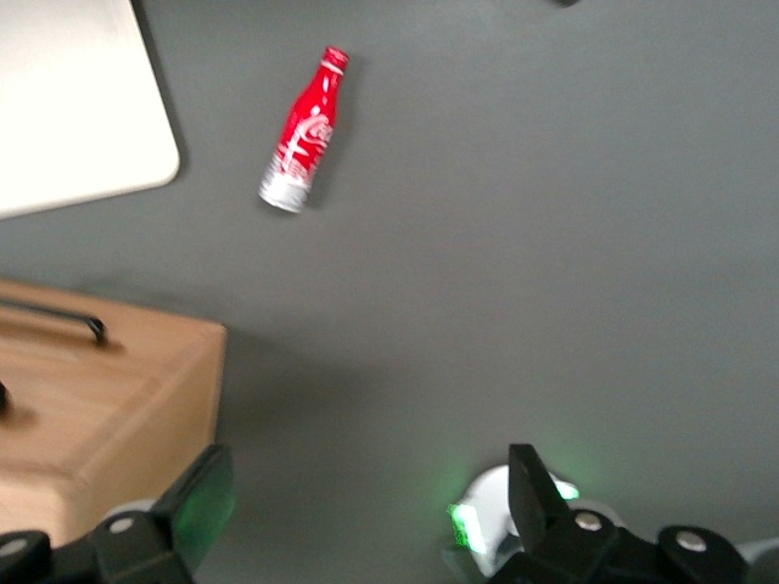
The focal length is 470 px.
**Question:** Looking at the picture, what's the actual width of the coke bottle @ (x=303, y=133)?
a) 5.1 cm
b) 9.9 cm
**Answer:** a

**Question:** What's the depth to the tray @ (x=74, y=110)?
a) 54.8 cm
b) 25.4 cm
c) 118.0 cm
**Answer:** a

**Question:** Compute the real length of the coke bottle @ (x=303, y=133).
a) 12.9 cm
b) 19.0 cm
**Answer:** b

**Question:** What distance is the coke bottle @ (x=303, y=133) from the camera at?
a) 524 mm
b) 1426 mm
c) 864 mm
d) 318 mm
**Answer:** a

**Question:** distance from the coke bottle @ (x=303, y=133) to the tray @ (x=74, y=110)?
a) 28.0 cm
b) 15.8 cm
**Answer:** a

